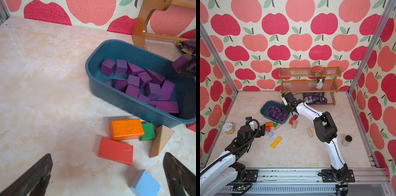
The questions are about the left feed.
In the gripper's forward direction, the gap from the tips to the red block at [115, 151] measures 6.8 cm.
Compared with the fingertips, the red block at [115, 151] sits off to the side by 1.6 cm right.
